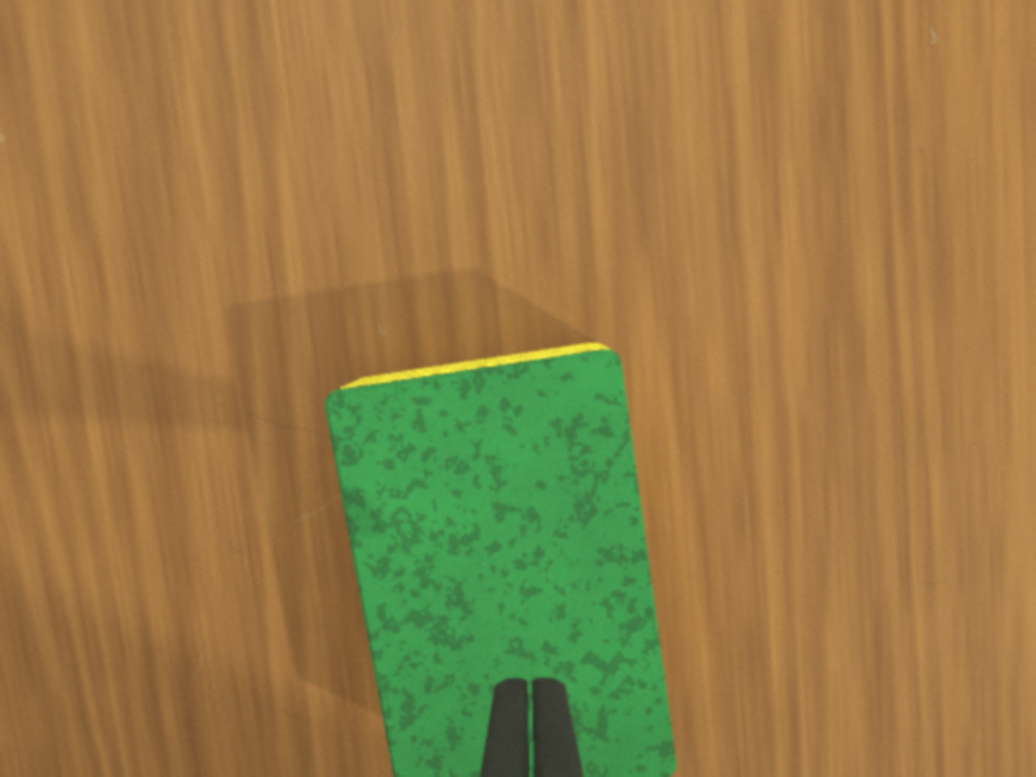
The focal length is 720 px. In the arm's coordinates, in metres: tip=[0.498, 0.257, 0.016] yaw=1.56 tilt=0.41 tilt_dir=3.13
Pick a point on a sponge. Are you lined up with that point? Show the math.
Sponge: pixel (502, 556)
Going straight down, the gripper lands at: (528, 607)
Error right in the image ≈ -0.005 m
Error up in the image ≈ 0.013 m
Image right, in the arm's axes = (cos(yaw), sin(yaw)) = (cos(1.56), sin(1.56)) = (0.011, 1.000)
Image up, in the arm's axes = (-sin(yaw), cos(yaw)) = (-1.000, 0.011)
Move = error right · image right + error up · image up = -0.005 · (0.011, 1.000) + 0.013 · (-1.000, 0.011) = (-0.013, -0.005) m
Goal = tip + move = (0.498, 0.257) + (-0.013, -0.005) = (0.485, 0.252) m
Distance to move = √((-0.013)² + (-0.005)²) = 0.014 m
Lined up (within 0.02 m)? 0.014 < 0.02, so yes
